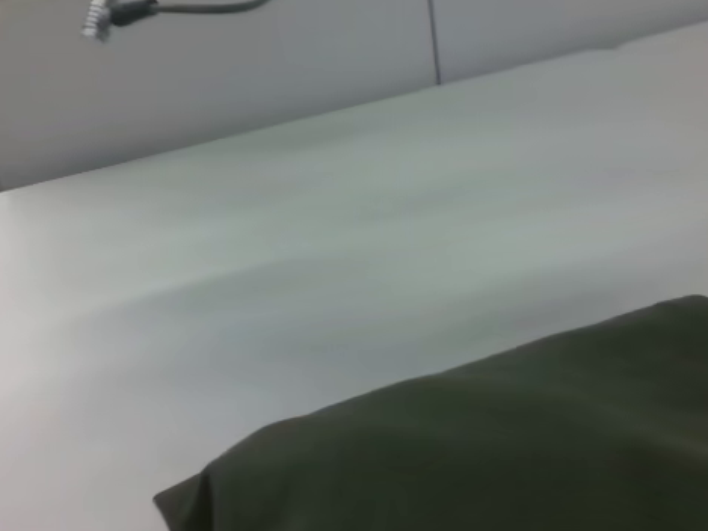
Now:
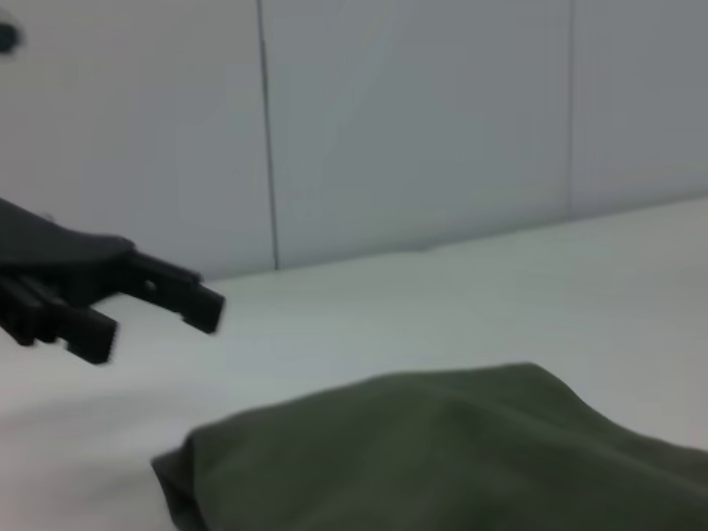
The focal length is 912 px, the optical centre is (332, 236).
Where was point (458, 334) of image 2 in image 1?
[641, 163]
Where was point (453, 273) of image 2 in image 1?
[643, 80]
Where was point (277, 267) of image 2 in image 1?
[439, 81]
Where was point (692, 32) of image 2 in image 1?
out of view
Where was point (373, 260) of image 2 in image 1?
[548, 67]
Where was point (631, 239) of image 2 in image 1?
out of view
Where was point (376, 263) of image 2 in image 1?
[551, 71]
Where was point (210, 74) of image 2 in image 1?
out of view
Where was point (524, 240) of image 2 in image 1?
out of view
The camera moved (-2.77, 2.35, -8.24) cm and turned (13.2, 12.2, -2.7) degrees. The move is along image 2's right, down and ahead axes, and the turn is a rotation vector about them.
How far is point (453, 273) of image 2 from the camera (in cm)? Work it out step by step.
In image 1: (643, 80)
Lens distortion: small
Without the rotation = (643, 80) rotated by (-13.2, -12.2, 2.7) degrees = (437, 304)
Shift in y = 304 − 273 = 31 px
Pixels from centre = 304 − 236 = 68 px
Depth = (focal length × move down − pixels from centre × move ahead) / shift = (912 × 2.35 − 68 × (-8.24)) / 31 = (2143.2 − (-560.32)) / 31 = 2703.52 / 31 = 87.2 cm
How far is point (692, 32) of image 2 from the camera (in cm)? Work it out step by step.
In image 1: out of view, so can't triangulate
Estimated depth ≈ 113.0 cm
